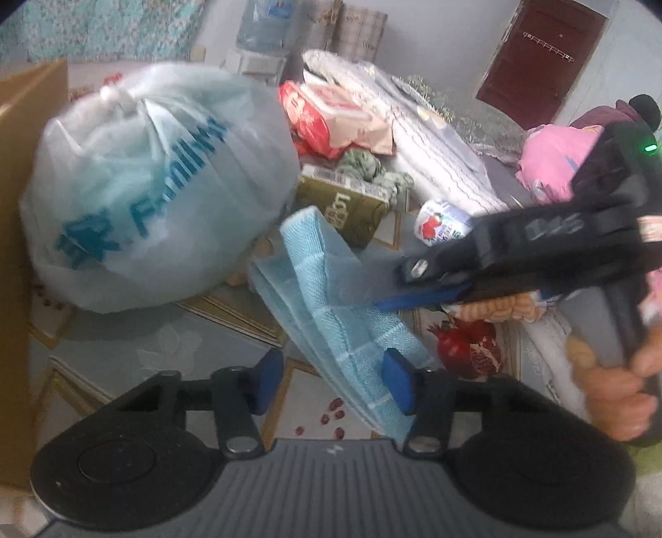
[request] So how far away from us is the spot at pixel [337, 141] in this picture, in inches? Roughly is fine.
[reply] About 14 inches from the camera.
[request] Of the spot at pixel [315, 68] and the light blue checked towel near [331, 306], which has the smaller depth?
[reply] The light blue checked towel near [331, 306] is nearer the lens.
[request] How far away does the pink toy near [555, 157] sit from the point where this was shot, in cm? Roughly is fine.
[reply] Around 47 centimeters.
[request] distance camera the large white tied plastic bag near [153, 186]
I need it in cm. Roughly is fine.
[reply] I'd estimate 13 centimeters.
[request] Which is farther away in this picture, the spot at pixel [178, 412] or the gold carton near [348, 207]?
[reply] The gold carton near [348, 207], by depth.
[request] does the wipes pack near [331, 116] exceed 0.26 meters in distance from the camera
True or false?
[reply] true
